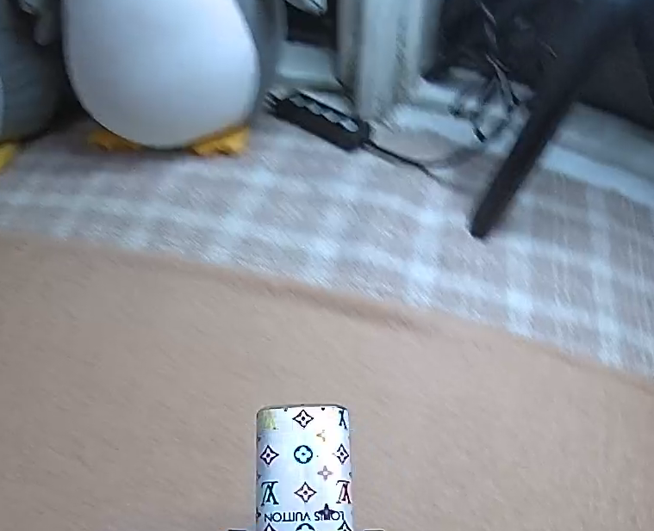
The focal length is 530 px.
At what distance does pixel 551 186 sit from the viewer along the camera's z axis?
309 millimetres

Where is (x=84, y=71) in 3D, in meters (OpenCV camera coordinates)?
(-0.133, -0.120, 0.270)

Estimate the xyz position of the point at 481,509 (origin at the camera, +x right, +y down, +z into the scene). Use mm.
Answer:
(58, 86, 174)

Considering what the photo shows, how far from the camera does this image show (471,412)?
0.201 meters

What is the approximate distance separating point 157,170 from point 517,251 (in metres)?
0.207

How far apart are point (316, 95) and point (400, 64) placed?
6.3 cm

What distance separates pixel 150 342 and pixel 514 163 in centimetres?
19.0

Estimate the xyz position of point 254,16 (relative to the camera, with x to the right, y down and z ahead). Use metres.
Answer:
(-0.036, -0.137, 0.263)

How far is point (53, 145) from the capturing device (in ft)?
1.090

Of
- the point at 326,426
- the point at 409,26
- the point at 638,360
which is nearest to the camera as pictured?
the point at 326,426

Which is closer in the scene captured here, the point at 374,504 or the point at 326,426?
the point at 326,426

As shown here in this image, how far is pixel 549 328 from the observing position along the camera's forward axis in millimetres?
234

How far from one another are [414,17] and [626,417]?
250 mm

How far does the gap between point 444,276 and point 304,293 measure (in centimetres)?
6.8

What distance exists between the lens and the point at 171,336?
0.726 ft

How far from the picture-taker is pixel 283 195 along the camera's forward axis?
0.287 m

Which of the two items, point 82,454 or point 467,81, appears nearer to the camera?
point 82,454

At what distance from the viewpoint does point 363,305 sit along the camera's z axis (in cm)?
23.5

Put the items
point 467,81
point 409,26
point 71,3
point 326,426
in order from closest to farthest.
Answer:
1. point 326,426
2. point 71,3
3. point 409,26
4. point 467,81

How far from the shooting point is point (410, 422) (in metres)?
0.197

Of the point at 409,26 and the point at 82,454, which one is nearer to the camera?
the point at 82,454

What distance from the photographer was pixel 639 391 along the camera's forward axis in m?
0.211

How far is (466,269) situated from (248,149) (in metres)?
0.149
